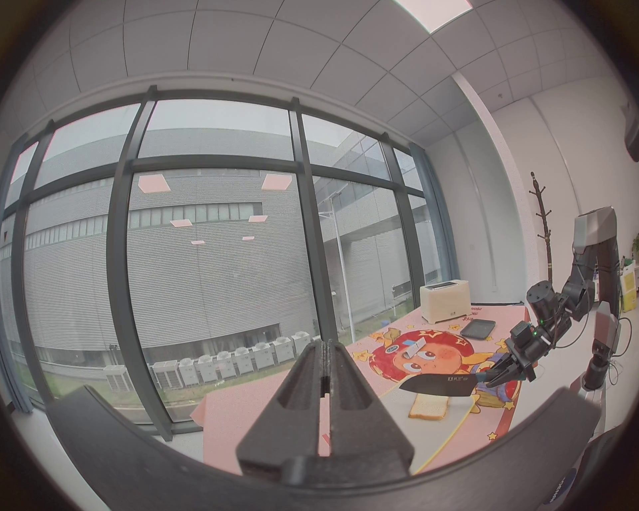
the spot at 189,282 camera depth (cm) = 103
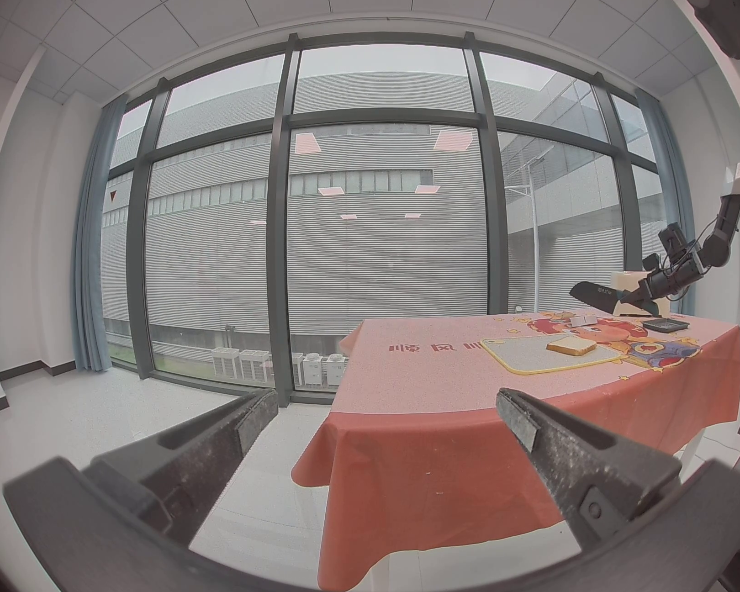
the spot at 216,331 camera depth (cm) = 168
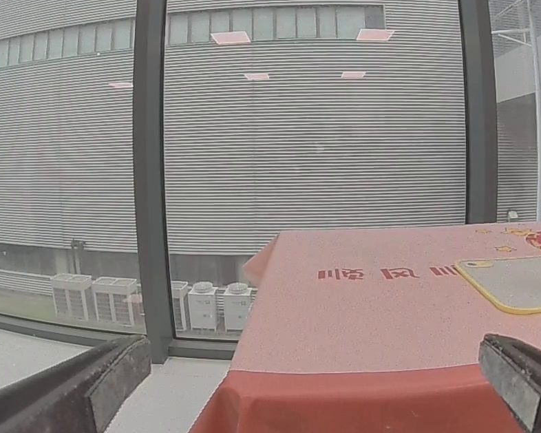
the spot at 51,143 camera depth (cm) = 166
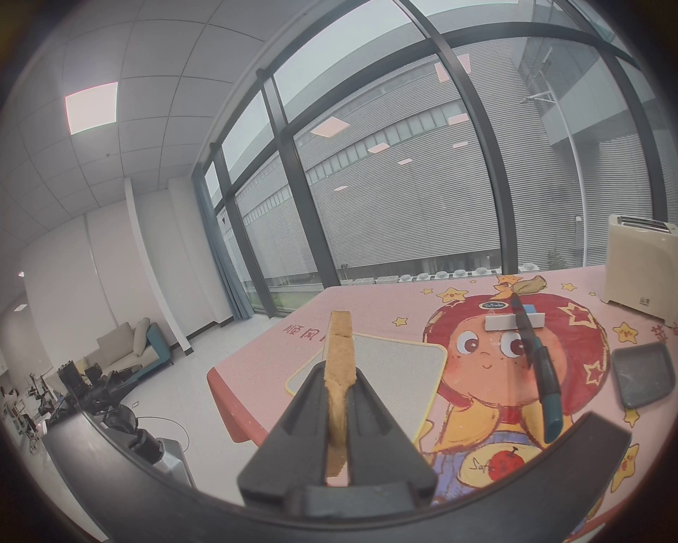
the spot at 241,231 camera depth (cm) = 249
